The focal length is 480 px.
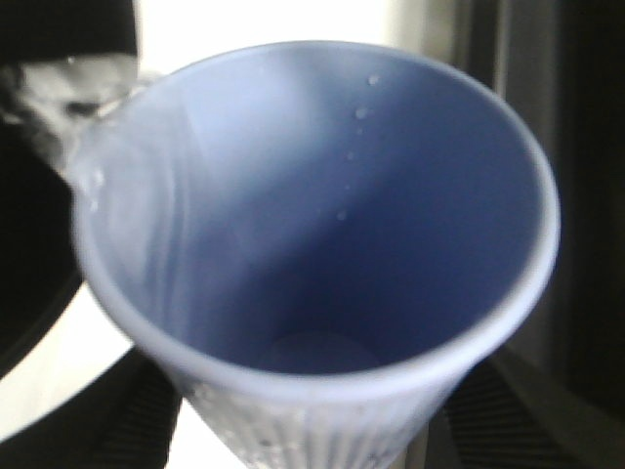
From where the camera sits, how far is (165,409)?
0.250 ft

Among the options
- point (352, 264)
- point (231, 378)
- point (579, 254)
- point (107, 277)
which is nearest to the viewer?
point (231, 378)

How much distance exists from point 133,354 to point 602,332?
1.069 ft

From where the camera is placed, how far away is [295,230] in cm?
15.6

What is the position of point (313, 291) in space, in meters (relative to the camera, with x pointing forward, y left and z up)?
(0.175, 0.001, -0.025)

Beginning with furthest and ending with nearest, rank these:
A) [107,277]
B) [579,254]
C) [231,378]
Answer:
[579,254], [107,277], [231,378]

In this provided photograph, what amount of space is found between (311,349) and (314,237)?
0.047m

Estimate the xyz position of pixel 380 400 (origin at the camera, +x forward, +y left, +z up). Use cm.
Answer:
(6.1, -0.8, -2.2)

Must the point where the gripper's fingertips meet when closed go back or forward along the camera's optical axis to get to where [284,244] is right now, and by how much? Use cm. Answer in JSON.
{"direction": "forward", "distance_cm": 4.2}

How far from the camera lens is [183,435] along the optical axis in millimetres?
69

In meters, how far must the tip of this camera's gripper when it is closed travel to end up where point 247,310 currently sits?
0.053

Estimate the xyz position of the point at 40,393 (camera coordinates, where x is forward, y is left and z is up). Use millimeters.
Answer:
(357, 204, -125)

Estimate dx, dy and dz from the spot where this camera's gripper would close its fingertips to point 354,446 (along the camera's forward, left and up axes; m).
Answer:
(-0.033, -0.006, -0.007)

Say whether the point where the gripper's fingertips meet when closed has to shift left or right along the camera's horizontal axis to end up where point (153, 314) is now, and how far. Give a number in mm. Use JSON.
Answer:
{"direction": "left", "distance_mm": 39}

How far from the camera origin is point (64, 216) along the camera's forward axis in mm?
172

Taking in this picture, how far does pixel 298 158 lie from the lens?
0.461 feet

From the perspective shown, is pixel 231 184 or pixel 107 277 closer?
pixel 107 277

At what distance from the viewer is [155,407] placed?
0.295ft

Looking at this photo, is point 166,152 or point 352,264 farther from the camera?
point 352,264

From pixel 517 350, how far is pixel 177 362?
1.039 ft

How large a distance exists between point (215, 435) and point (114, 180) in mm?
57

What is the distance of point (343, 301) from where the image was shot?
0.174 meters

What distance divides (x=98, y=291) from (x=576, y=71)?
0.404m

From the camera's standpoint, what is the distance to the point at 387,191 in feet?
0.452

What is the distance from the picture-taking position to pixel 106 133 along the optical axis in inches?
3.97

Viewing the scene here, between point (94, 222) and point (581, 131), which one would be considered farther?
point (581, 131)
